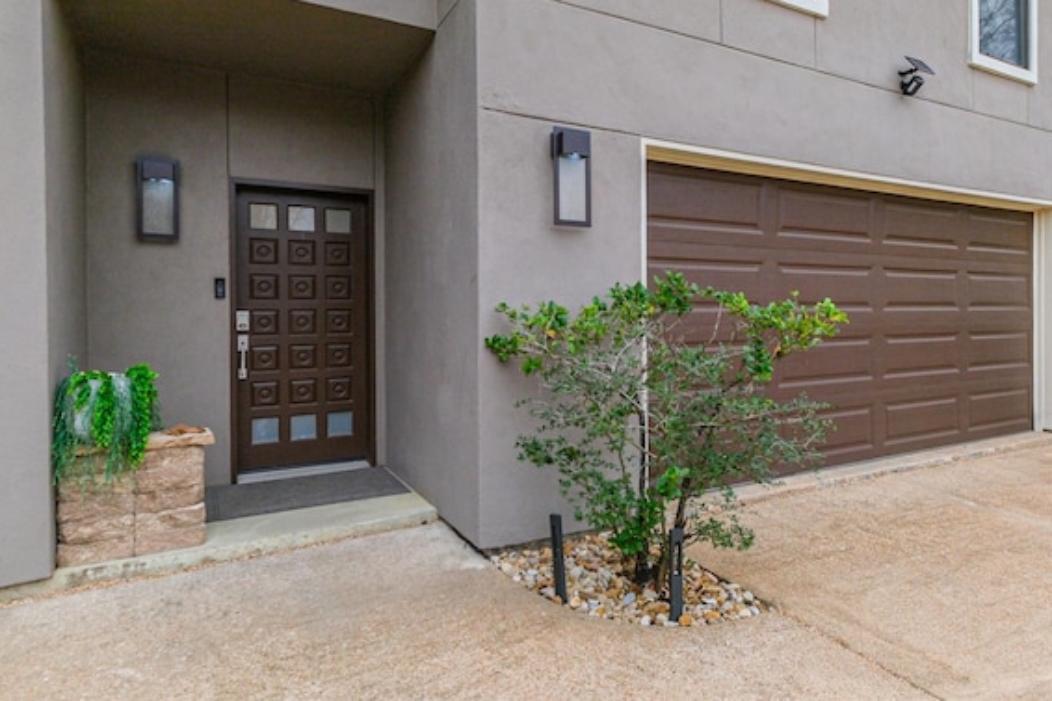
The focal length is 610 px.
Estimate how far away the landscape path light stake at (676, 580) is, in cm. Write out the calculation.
Edges: (676, 527), (676, 622)
Actual size ~ 38.3 cm
Apparent size = 622 - 527 = 95 px
Distance from the camera = focal length * actual size / apparent size = 610 * 38.3 / 95 = 245.9 cm
